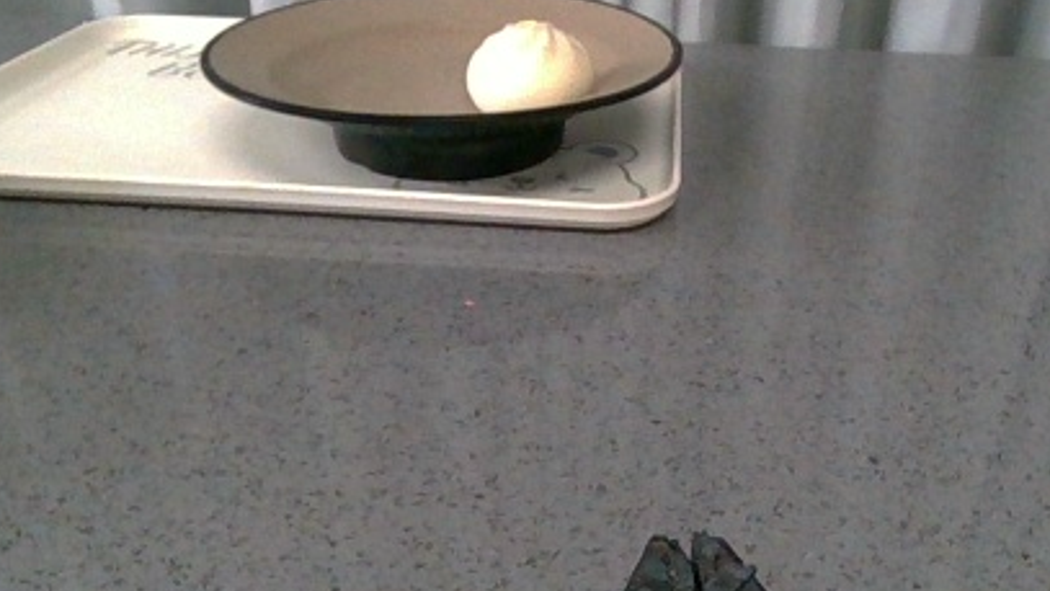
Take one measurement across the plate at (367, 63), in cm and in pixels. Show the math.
Physical size ≈ 19.2 cm
Edges: (212, 83), (661, 83)
Size in the image = 661 - 212 = 449 px
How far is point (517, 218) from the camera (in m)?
0.429
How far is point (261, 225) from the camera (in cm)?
43.2
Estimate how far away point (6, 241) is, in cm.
41.8
